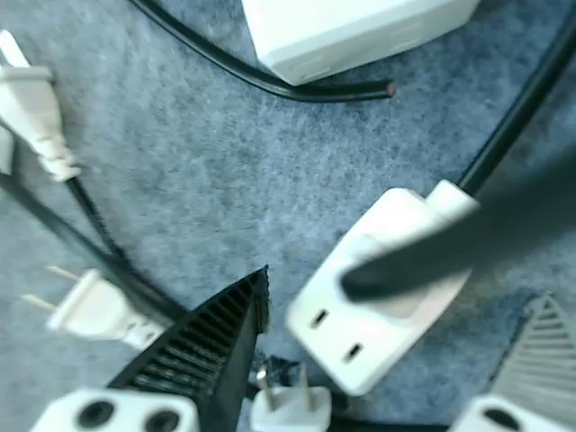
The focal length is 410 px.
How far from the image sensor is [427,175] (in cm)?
11.6

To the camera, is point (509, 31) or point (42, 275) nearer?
point (509, 31)

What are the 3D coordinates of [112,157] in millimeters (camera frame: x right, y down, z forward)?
(-69, -24, 161)

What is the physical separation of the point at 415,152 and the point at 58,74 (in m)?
0.141

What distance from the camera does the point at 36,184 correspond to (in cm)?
18.2

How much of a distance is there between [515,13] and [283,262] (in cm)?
9.6

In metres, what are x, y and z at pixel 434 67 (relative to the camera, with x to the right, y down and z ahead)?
(0.040, -0.040, 0.110)

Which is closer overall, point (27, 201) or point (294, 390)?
point (294, 390)

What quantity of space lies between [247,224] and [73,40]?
98mm

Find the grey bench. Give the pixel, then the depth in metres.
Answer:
[207,179], 0.145 metres

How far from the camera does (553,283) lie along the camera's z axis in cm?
11.0

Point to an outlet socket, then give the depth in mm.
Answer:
(386,337), 113 mm

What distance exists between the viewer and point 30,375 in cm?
22.0

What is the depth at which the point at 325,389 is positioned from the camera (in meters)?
0.147

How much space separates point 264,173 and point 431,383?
0.086 metres

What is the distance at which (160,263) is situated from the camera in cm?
16.4

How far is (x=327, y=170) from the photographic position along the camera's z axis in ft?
0.416

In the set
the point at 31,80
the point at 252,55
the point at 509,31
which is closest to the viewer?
the point at 509,31

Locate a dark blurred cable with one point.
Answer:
[468,243]

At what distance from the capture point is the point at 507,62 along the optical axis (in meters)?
0.103
